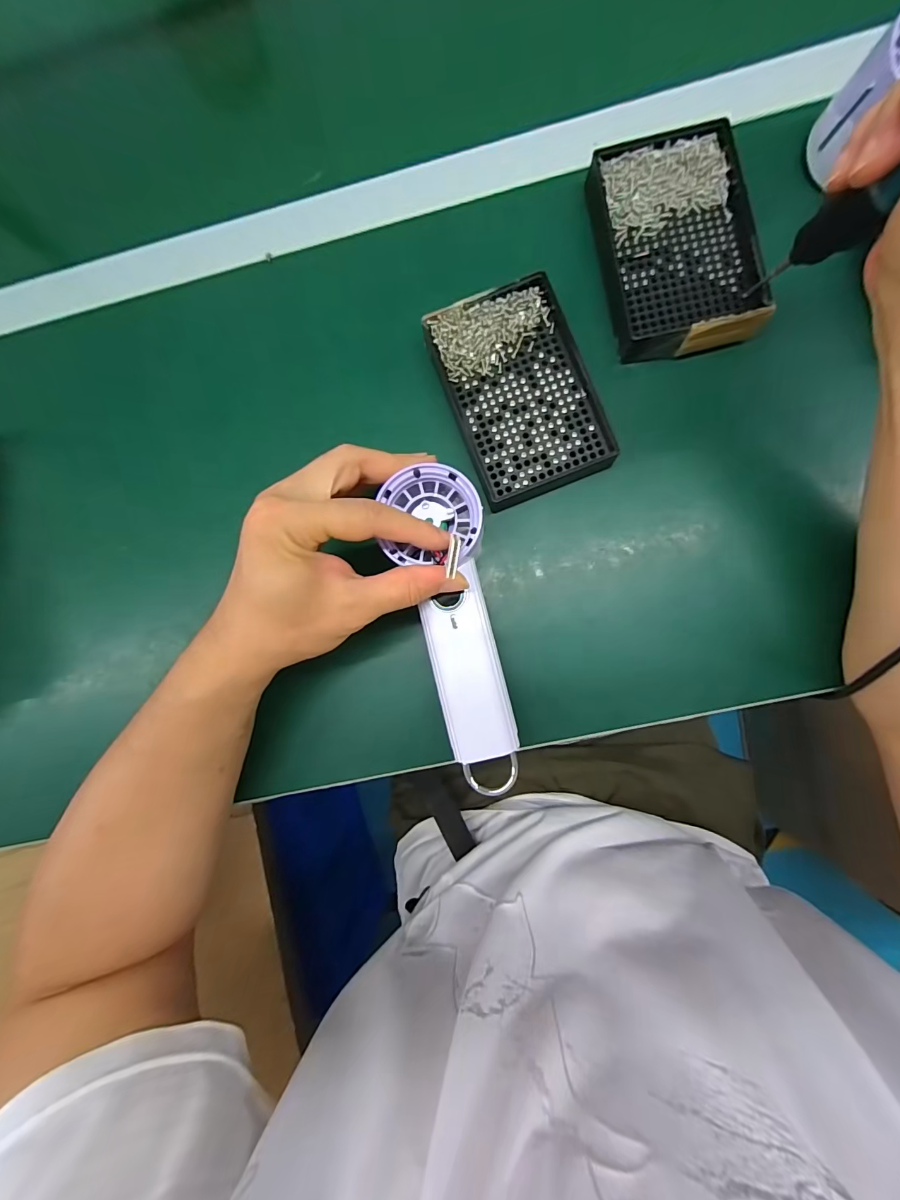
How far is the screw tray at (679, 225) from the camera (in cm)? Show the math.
Endpoints: (649, 137), (701, 354)
Physical size: about 14.7 cm
Apparent size = sqrt((701 - 649)^2 + (354 - 137)^2) = 223 px
Focal length: about 420 px
Distance = focal length * physical size / apparent size = 420 * 14.7 / 223 = 27.7 cm
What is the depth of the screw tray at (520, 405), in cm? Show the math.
Endpoints: (479, 293), (557, 489)
Physical size: about 14.2 cm
Apparent size = sqrt((557 - 479)^2 + (489 - 293)^2) = 211 px
Distance = focal length * physical size / apparent size = 420 * 14.2 / 211 = 28.3 cm
